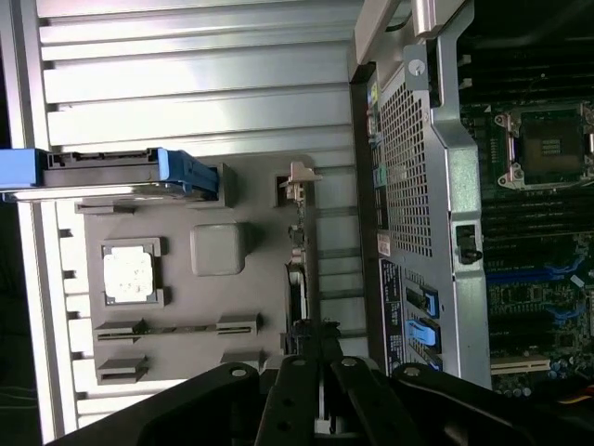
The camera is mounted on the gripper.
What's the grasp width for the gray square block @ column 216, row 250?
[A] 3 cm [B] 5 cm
A
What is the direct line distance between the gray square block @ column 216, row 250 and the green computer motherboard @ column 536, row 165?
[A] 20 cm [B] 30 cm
B
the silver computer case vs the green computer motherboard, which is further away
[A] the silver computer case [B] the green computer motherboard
B
